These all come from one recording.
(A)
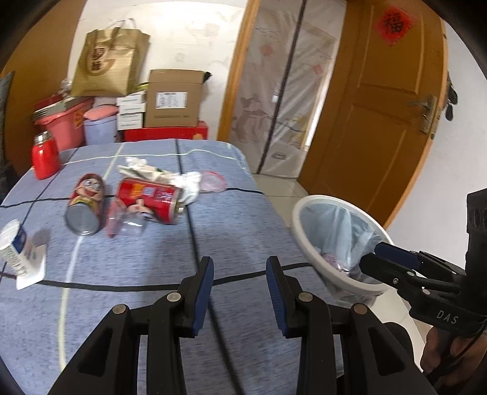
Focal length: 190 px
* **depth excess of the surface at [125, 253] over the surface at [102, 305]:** 5.7 centimeters
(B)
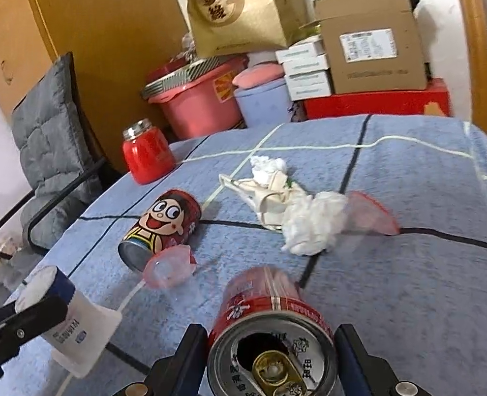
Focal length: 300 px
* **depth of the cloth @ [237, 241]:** 27.7 centimeters
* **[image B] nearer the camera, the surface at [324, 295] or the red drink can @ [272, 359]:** the red drink can @ [272, 359]
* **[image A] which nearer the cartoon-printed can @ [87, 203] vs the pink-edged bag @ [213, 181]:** the cartoon-printed can
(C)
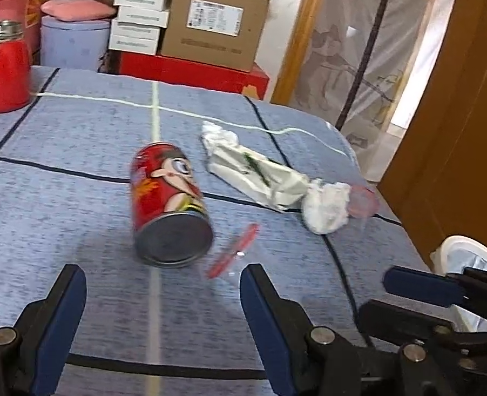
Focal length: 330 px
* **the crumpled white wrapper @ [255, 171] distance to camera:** 29.8 centimeters
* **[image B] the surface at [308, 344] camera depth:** 9.9 centimeters
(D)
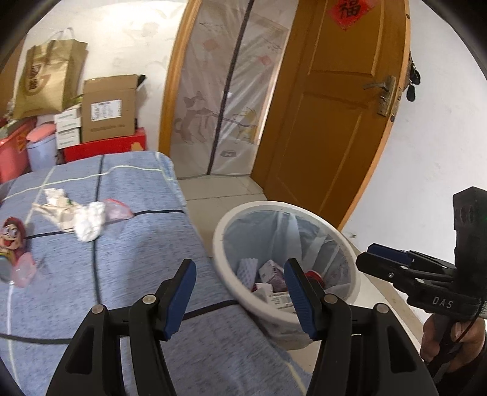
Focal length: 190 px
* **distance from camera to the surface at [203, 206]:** 118.2 centimeters
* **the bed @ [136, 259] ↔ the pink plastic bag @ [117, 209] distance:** 9.2 centimeters
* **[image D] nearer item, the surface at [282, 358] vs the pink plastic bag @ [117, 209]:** the surface at [282, 358]
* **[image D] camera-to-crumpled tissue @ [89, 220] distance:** 17.6 centimeters
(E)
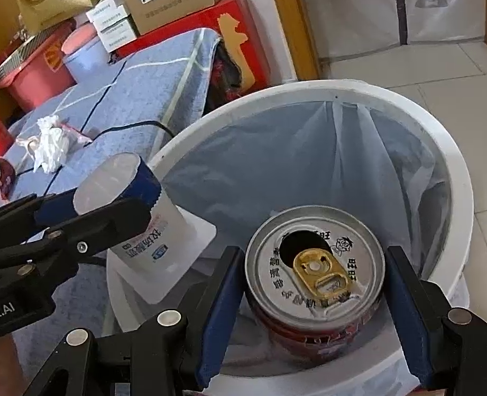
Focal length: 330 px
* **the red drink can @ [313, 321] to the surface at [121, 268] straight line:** 14.0 centimeters
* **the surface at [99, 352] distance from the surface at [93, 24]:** 99.2 centimeters
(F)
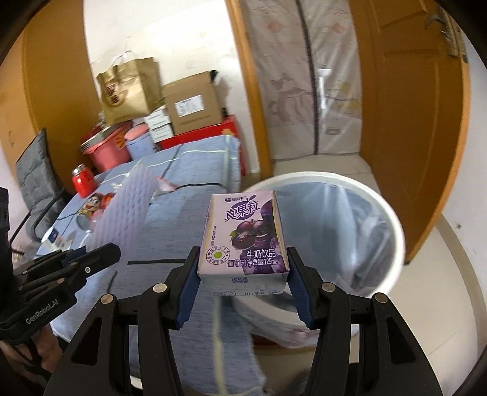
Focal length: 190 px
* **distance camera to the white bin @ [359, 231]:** 25.8 centimeters
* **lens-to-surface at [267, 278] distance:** 9.6 centimeters
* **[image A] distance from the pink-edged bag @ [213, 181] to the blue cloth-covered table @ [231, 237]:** 12.6 centimeters
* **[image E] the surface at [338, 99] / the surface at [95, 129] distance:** 28.6 centimeters
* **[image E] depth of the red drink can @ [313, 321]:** 9.8 centimeters
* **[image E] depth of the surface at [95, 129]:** 36.6 centimeters
